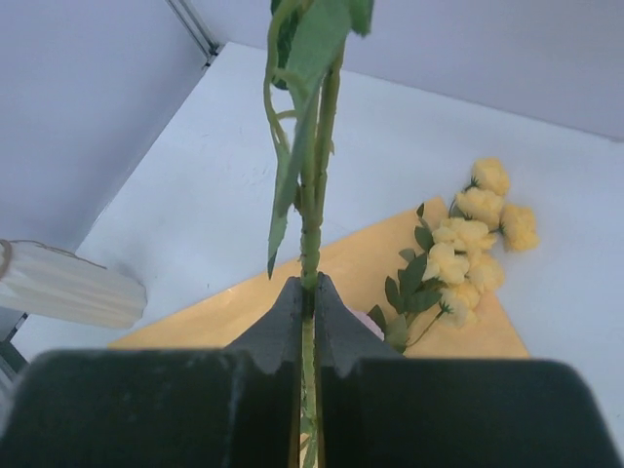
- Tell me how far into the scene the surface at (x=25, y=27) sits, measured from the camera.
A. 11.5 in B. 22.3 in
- B.
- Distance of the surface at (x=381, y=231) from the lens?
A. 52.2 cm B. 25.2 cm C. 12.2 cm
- A.
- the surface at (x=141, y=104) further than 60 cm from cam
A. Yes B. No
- A.
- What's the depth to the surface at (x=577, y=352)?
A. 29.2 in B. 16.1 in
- B.
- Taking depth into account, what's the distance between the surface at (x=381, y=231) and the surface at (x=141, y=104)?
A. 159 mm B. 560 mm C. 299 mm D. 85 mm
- B.
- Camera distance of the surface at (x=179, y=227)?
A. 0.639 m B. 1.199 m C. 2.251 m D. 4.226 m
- A.
